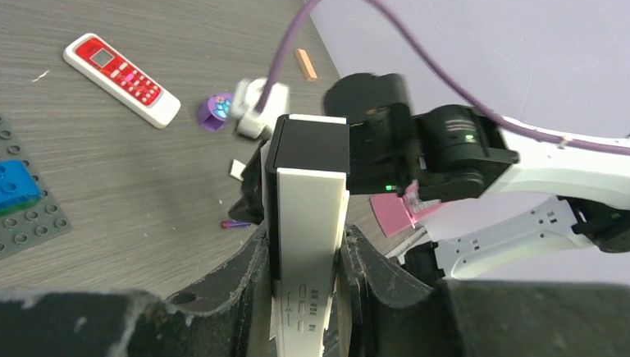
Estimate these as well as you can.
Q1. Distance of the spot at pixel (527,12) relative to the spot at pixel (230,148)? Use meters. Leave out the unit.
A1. 0.653

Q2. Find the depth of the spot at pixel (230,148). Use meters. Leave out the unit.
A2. 0.540

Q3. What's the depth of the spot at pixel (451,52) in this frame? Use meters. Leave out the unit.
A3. 0.806

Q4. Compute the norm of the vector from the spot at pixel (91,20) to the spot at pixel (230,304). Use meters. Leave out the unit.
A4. 0.528

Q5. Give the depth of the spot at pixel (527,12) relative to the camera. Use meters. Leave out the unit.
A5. 0.716

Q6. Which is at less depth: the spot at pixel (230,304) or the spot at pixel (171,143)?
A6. spot at pixel (230,304)

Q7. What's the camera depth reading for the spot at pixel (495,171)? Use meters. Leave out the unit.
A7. 0.303

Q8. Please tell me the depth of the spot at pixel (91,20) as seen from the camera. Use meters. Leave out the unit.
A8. 0.458

